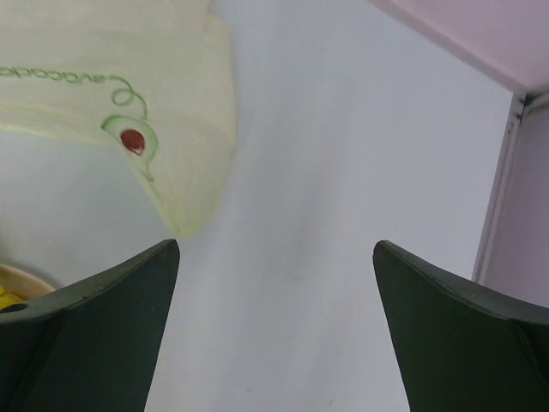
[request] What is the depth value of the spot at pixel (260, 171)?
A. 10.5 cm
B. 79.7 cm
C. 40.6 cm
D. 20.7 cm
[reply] C
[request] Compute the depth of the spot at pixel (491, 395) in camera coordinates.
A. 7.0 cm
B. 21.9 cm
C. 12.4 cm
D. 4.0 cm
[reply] A
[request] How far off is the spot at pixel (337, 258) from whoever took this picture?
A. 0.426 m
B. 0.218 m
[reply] A
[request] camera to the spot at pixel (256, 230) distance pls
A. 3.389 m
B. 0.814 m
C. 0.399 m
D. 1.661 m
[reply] C
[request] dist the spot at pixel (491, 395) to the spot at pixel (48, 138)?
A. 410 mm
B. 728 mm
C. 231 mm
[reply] A
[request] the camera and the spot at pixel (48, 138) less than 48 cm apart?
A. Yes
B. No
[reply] A
